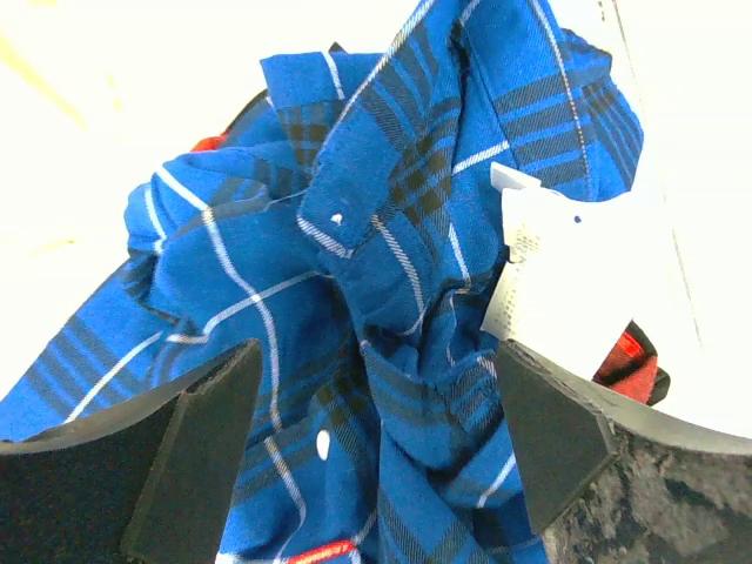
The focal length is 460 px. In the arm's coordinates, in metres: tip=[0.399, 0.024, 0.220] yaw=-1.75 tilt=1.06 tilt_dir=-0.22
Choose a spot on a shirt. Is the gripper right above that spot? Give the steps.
Shirt: pixel (333, 237)
Where the gripper would land: (376, 347)
Error right in the picture: about -0.015 m
Error up in the picture: about 0.033 m
Picture right, in the arm's axes = (cos(yaw), sin(yaw)) = (cos(-1.75), sin(-1.75)) = (-0.178, -0.984)
Picture up, in the arm's axes = (-sin(yaw), cos(yaw)) = (0.984, -0.178)
Move = error right * picture right + error up * picture up = -0.015 * (-0.178, -0.984) + 0.033 * (0.984, -0.178) = (0.035, 0.009) m
Goal = tip + move = (0.399, 0.024) + (0.035, 0.009) = (0.434, 0.033) m
Length of the move = sqrt(0.035^2 + 0.009^2) = 0.036 m
Lined up (within 0.02 m)? 0.036 >= 0.02, so no
